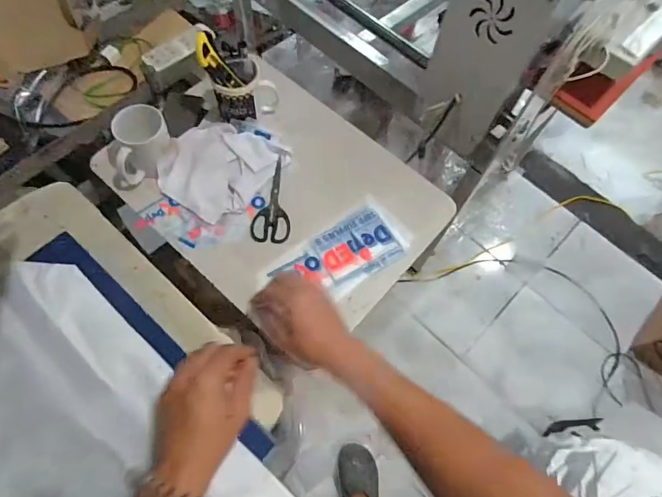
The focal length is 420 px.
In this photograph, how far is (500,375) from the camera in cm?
141.6

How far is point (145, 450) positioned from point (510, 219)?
1.230 metres

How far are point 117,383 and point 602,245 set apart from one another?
1.659 m

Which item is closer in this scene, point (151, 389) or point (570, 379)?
point (151, 389)

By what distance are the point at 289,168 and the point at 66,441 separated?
514 mm

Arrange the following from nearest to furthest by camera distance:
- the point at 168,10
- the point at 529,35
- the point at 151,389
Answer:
the point at 151,389 → the point at 529,35 → the point at 168,10

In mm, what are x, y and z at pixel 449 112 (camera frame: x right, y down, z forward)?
(223, -257, 798)

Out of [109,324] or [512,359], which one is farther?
[512,359]

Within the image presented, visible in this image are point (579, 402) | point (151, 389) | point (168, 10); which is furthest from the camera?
point (579, 402)

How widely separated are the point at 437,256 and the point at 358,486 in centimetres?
74.1

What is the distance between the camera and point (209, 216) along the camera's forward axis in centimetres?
70.0

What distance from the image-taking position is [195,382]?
1.268 ft

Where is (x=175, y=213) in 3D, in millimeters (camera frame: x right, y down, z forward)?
(-258, -59, 699)

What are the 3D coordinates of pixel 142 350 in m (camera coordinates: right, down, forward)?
(-0.219, 0.118, 0.490)

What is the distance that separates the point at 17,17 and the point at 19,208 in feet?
1.391

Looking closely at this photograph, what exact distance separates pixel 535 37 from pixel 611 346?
3.888 ft

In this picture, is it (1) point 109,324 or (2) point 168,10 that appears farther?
(2) point 168,10

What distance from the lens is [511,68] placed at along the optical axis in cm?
68.8

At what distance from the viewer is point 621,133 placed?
1.949 metres

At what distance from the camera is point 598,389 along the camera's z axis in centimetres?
136.2

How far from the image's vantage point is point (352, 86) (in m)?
1.264

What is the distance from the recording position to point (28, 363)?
465 mm

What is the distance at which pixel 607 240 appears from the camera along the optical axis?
1.557 meters
